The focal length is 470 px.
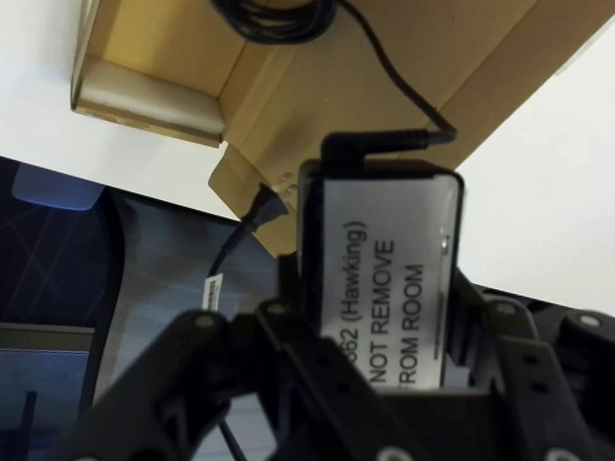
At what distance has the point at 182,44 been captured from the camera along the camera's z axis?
0.361m

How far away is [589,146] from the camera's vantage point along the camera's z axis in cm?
65.0

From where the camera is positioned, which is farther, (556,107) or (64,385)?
(64,385)

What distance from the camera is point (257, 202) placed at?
14.12 inches

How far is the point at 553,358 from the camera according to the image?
4.00 inches

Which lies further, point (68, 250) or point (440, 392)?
point (68, 250)

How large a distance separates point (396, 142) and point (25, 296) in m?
1.884

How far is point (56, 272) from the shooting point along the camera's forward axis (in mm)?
1632

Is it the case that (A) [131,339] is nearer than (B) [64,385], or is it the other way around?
(A) [131,339]

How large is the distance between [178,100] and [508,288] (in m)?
0.825

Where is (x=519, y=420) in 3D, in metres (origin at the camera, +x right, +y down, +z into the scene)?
(0.035, 0.032, 0.081)

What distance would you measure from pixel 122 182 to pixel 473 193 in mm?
457

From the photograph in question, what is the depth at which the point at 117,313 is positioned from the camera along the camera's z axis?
66.0cm

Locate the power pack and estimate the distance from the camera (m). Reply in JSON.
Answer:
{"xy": [384, 274], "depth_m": 0.148}

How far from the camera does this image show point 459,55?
27.9 cm

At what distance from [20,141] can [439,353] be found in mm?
392

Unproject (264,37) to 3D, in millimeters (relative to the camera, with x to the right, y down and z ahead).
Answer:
(-31, -136, 329)

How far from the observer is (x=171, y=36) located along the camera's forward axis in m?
0.354
